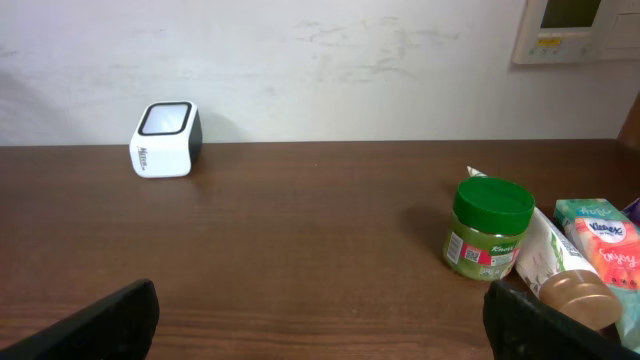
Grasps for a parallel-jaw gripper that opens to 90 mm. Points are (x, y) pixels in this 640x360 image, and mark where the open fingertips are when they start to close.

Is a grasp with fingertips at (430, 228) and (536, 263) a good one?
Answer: No

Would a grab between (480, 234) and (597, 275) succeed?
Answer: No

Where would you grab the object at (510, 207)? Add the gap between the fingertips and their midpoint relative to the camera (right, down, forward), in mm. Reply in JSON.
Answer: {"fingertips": [[441, 207], [539, 235]], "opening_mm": 86, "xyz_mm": [162, 40, 307]}

